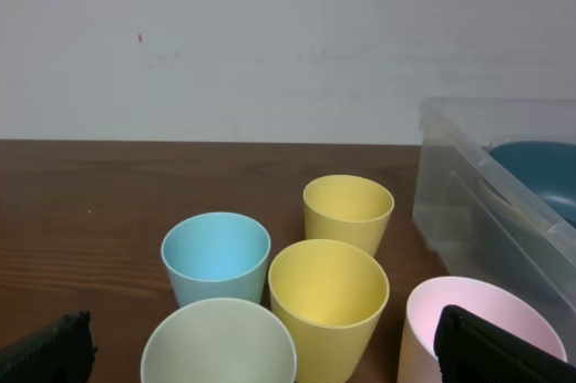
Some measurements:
<question>If the container at <504, 242> stays put, must the gripper move to the right to align with it?</question>
<answer>yes</answer>
<question>How does the dark blue bowl at <561, 169> compare with the pink cup at <484, 299> in distance from the camera? Answer closer or farther.</question>
<answer>farther</answer>
<question>Can you tell me whether moving the gripper 20 cm forward would leave its fingertips short of the container at <504, 242>?</question>
<answer>no</answer>
<question>which way should the gripper go, right or left, to give the pink cup at <484, 299> more room?</question>
<answer>left</answer>
